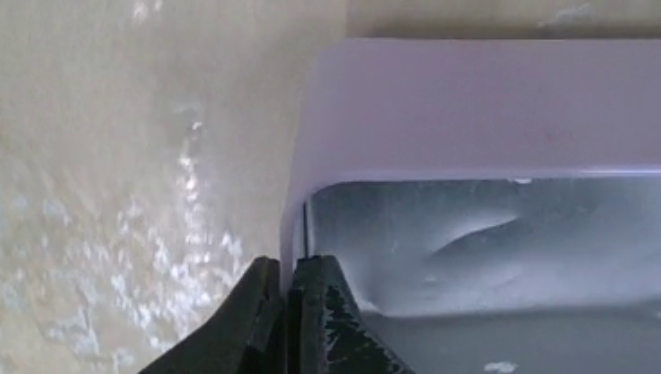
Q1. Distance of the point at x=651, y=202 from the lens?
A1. 16.8 centimetres.

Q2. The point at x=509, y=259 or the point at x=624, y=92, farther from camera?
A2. The point at x=509, y=259.

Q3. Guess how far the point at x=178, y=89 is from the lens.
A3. 19.0 centimetres.

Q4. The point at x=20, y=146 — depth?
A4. 20.1 centimetres.

